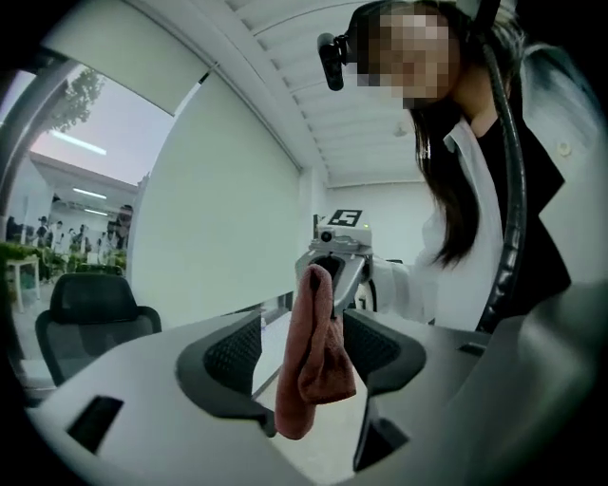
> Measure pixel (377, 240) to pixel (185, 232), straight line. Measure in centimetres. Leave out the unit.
294.8
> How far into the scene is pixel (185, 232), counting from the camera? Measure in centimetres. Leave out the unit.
65.4
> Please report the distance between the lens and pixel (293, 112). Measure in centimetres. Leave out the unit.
134.2
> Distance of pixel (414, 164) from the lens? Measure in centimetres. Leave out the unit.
225.2
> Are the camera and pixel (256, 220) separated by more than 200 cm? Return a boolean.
False
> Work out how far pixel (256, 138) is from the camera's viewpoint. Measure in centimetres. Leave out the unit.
118.9
